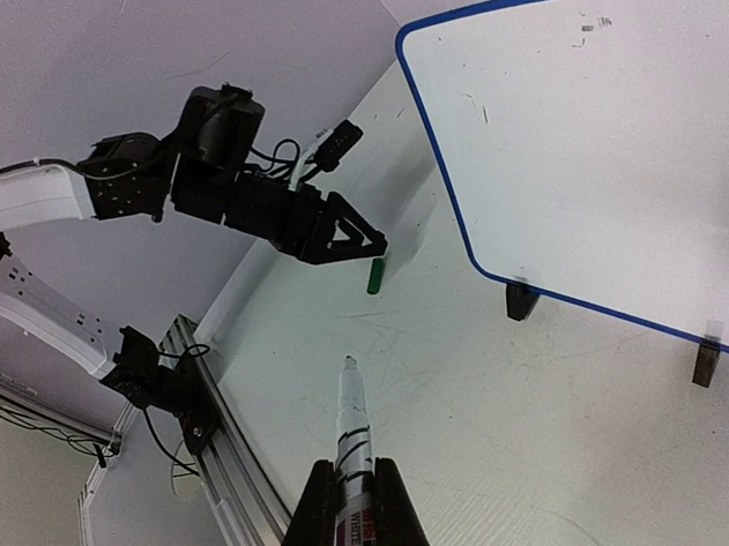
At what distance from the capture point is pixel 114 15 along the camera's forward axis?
460 mm

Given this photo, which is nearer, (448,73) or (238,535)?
(448,73)

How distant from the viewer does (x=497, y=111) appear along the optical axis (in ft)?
0.687

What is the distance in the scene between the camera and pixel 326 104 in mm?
730

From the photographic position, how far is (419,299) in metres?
0.395

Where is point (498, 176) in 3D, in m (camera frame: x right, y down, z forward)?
(0.086, -0.062, 0.242)

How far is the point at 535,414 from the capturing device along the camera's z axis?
26.5cm

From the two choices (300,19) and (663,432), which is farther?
(300,19)

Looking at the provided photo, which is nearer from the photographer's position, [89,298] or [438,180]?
[438,180]

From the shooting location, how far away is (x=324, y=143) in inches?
14.84

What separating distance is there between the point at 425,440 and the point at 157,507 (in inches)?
18.22

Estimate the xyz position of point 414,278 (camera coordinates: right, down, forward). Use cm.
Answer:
(5.2, 0.6, 41.3)

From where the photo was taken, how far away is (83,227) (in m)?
0.545

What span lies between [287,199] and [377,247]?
98 mm

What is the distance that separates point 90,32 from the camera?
1.469 ft

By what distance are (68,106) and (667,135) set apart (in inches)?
28.43

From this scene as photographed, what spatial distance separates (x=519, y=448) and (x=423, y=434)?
0.086 m
